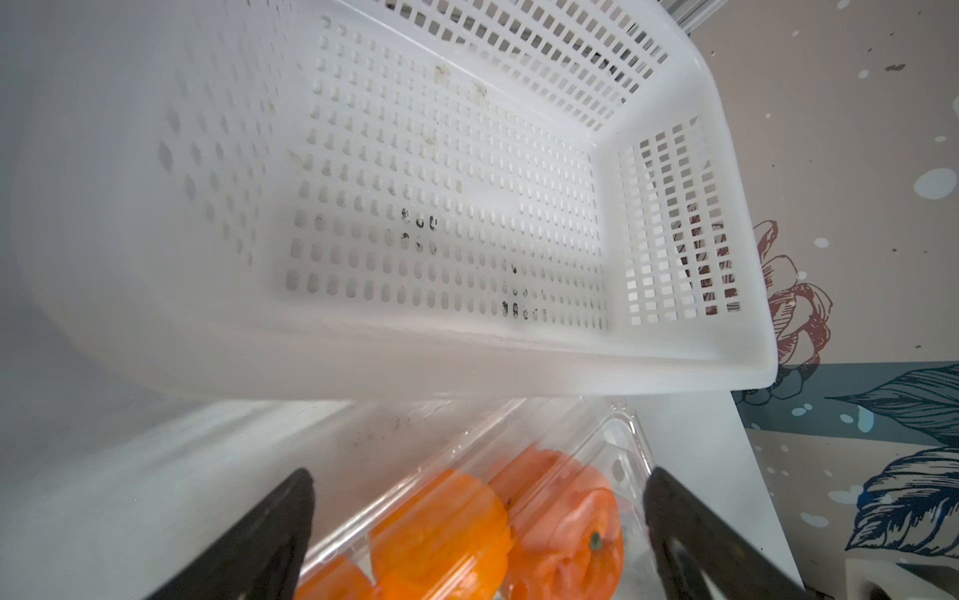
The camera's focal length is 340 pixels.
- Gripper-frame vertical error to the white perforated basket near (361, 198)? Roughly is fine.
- It's 0.04 metres up.
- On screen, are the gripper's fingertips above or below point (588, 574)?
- The gripper's fingertips appear above point (588, 574) in the picture.
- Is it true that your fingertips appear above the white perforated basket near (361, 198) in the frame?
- Nope.
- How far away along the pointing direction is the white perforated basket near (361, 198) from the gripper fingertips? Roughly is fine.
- Roughly 0.15 metres ahead of the tips.
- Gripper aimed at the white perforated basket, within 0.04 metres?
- nope
